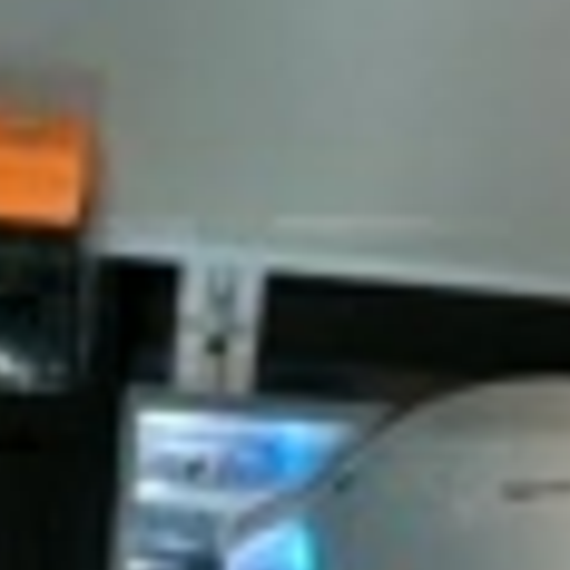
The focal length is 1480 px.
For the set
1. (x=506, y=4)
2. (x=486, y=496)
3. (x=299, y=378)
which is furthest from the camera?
(x=299, y=378)

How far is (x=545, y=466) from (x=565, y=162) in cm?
13.9

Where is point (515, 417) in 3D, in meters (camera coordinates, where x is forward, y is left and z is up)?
(0.410, -0.064, -0.037)

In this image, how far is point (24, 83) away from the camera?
27.0cm

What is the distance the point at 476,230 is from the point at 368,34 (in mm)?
45

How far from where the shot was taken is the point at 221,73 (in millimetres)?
268

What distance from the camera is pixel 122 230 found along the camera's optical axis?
28.5 centimetres

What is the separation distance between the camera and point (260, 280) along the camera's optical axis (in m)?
0.429

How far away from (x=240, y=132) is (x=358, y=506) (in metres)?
0.170

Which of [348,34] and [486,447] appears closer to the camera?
[348,34]

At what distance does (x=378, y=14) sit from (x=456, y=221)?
44 millimetres

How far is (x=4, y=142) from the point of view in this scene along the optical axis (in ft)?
0.864

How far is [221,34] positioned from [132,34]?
0.016m

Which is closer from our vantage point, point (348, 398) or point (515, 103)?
point (515, 103)

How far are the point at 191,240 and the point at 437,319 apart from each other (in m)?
0.164

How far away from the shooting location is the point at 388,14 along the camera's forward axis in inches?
10.34

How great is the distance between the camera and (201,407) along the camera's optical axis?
432 millimetres

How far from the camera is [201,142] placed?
275 mm

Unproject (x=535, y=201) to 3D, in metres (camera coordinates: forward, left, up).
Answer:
(0.281, -0.047, 0.016)

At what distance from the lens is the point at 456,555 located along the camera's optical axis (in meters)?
0.378

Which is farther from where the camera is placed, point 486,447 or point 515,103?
point 486,447

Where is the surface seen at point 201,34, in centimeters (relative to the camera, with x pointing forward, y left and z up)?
(26.5, 1.5, 4.5)

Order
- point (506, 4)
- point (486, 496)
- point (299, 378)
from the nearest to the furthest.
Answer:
point (506, 4) → point (486, 496) → point (299, 378)
